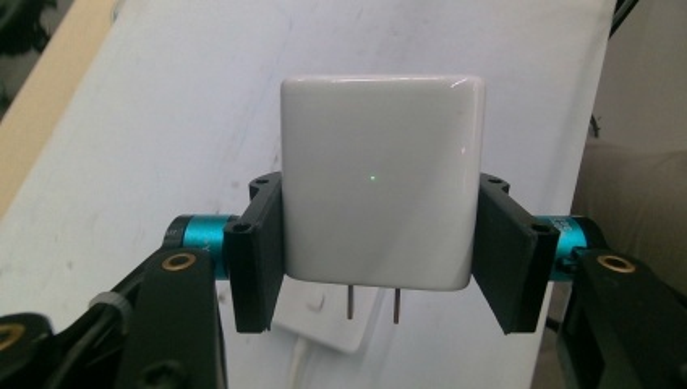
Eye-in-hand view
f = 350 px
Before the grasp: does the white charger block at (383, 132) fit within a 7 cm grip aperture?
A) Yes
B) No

A)

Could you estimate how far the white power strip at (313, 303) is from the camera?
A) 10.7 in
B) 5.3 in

A)

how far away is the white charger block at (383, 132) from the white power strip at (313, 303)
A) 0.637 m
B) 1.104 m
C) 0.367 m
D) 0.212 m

D)

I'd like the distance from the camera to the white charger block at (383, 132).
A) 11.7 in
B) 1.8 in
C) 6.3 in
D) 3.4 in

D)

